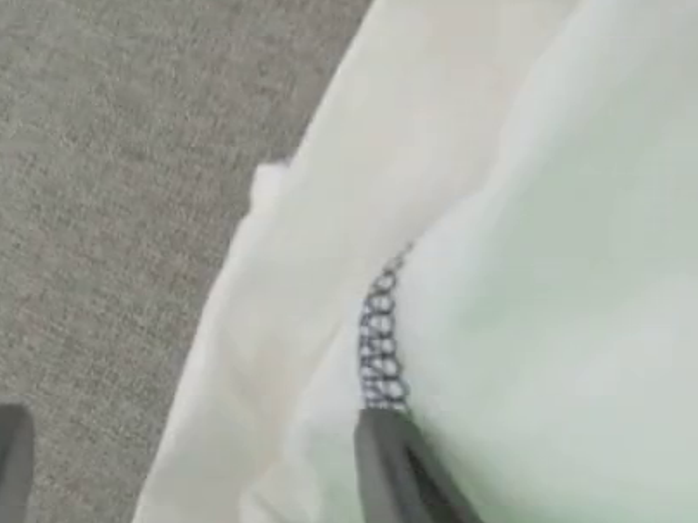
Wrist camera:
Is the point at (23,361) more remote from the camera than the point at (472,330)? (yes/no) Yes.
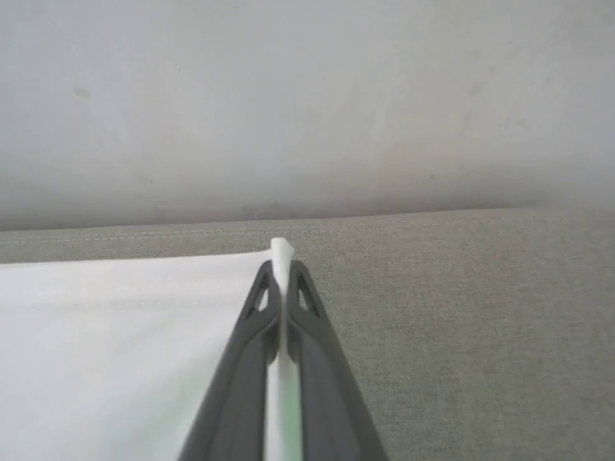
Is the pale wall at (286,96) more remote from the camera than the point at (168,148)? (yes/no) No.
